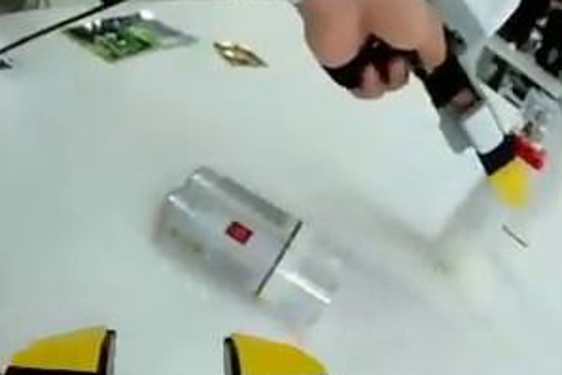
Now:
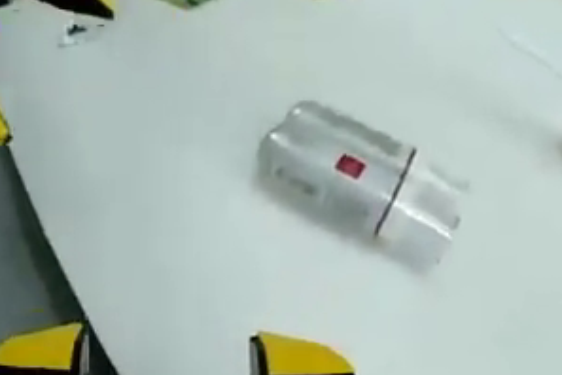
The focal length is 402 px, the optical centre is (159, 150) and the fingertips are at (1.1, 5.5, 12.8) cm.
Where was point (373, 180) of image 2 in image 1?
[258, 247]
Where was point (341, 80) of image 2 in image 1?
[243, 150]
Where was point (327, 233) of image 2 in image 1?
[213, 289]
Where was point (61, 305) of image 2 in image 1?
out of view
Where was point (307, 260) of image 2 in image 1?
[192, 312]
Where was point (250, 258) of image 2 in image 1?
[140, 306]
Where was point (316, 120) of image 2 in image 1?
[213, 187]
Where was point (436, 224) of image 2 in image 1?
[314, 289]
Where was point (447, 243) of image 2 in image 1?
[324, 306]
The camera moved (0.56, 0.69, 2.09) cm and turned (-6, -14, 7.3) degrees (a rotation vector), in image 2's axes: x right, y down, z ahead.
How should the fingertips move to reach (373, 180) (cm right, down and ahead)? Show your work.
Match in image 1: (258, 247)
Lens distortion: significant, but it mostly cancels in the depth
Without the rotation = (258, 247) rotated by (6, 14, -7.3) degrees = (378, 190)
Disparity in y = 190 - 180 = 10 px
Pixels from centre = 190 - 150 = 40 px
Depth = (focal length · move down - pixels from centre · move ahead) / disparity = (402 · 0.69 - 40 · 2.09) / 10 = (277.38 - 83.6) / 10 = 193.78 / 10 = 19.4 cm
Right of the camera ≈ 11.6 cm
Down from the camera ≈ 1.6 cm
From the fingertips = (right, down, depth) - fingertips = (11.6, 1.6, 19.4) - (1.1, 5.5, 12.8) = (10.5, -3.9, 6.6) cm
Would closing now pinch that exact spot? no
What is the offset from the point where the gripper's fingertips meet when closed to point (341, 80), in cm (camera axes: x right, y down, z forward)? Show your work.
Match in image 1: (243, 150)
Lens distortion: too large to triangulate
Estimated depth ≈ 30.4 cm
Right of the camera ≈ 15.1 cm
Down from the camera ≈ -5.8 cm
From the fingertips = (right, down, depth) - fingertips = (15.1, -5.8, 30.4) - (1.1, 5.5, 12.8) = (14.0, -11.3, 17.6) cm
Would closing now pinch that exact spot? no
